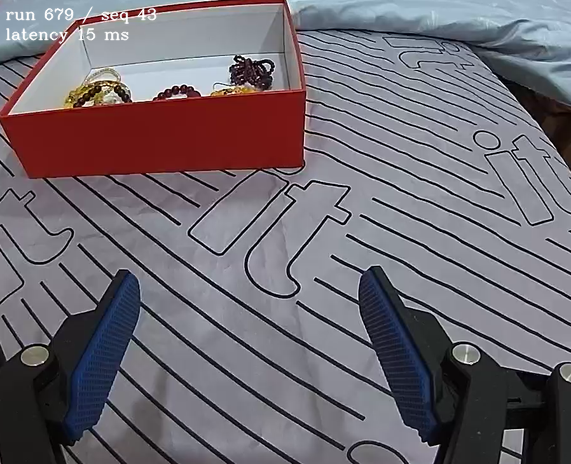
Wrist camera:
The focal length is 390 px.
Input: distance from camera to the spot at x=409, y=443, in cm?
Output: 17.2
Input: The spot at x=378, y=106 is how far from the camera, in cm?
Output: 32.9
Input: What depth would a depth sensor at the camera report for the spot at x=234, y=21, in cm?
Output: 35.7
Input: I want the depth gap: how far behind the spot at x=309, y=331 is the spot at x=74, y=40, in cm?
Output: 12.2
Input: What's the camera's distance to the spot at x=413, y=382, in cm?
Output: 8.0
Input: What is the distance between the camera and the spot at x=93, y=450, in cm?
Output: 16.5
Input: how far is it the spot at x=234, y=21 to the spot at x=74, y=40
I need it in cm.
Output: 17.3
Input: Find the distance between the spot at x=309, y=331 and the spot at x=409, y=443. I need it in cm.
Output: 8.3
